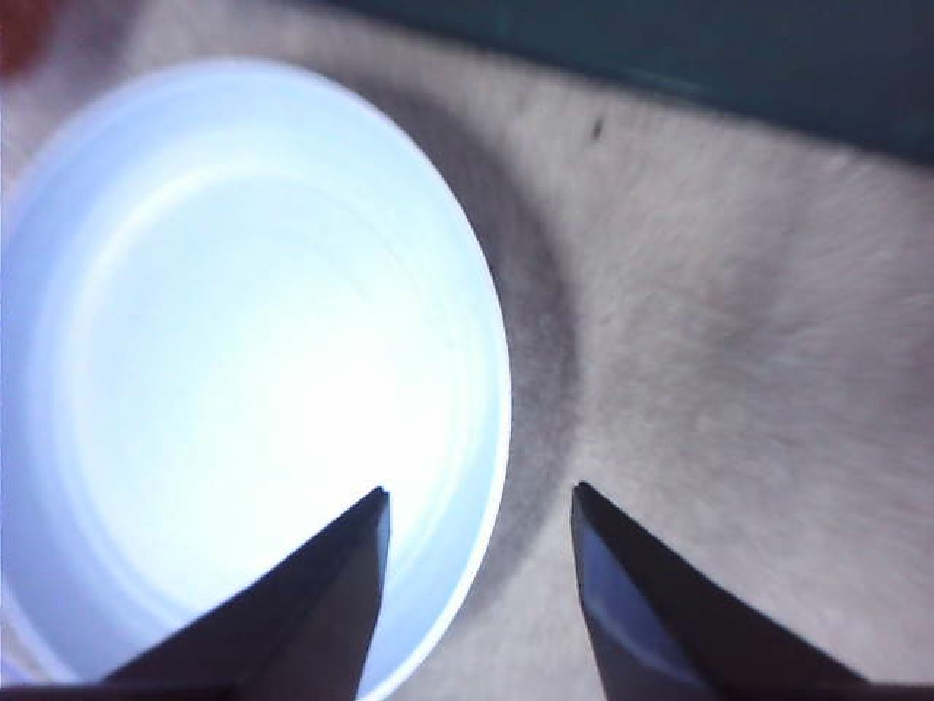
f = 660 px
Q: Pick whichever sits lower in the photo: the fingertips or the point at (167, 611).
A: The point at (167, 611) is lower in the photo.
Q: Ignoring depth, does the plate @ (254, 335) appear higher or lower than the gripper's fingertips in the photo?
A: The plate @ (254, 335) is higher in the photo.
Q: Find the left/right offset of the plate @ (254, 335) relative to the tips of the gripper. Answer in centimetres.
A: Just about 7.5 cm left.
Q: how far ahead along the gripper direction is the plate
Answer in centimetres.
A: About 10.2 cm.
